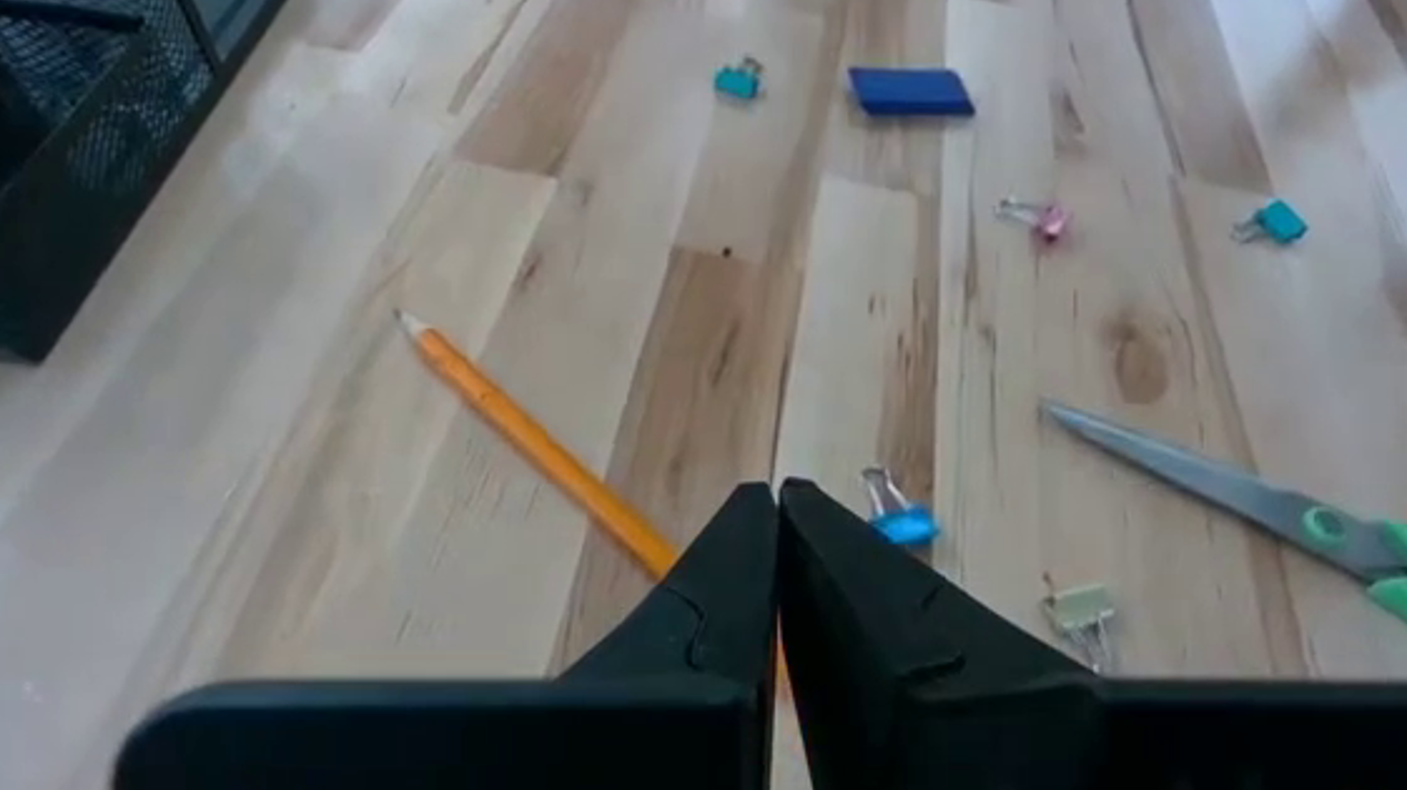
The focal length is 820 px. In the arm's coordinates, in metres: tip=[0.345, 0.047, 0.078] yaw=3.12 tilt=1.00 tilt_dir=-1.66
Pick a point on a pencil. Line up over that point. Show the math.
Pencil: pixel (447, 362)
Going straight down, the gripper lands at: (720, 704)
Offset right in the image ≈ -0.075 m
Offset up in the image ≈ 0.086 m
Image right, in the arm's axes = (cos(yaw), sin(yaw)) = (cos(3.12), sin(3.12)) = (-1.000, 0.022)
Image up, in the arm's axes = (-sin(yaw), cos(yaw)) = (-0.022, -1.000)
Move = offset right × image right + offset up × image up = -0.075 × (-1.000, 0.022) + 0.086 × (-0.022, -1.000) = (0.073, -0.088) m
Target = tip + move = (0.345, 0.047) + (0.073, -0.088) = (0.418, -0.041) m
Length of the move = √(0.073² + (-0.088)²) = 0.114 m
Already lined up (within 0.02 m)? 0.114 ≥ 0.02, so no
